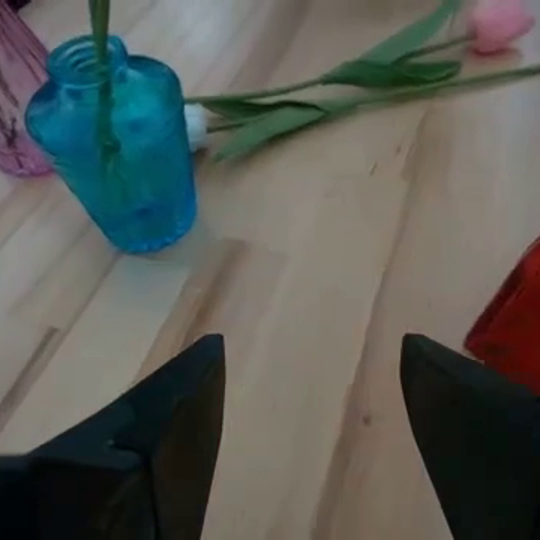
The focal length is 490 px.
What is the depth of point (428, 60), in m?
0.349
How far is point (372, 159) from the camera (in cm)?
29.5
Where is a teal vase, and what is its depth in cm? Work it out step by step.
Position in the image: (107, 128)
Edges: (60, 47), (191, 224)
Span in pixels = √((191 − 60)² + (224 − 47)²) = 220 px
Actual span ≈ 10.4 cm
Depth = focal length × actual span ÷ span in pixels = 490 × 10.4 ÷ 220 = 23.2 cm
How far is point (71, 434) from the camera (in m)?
0.062
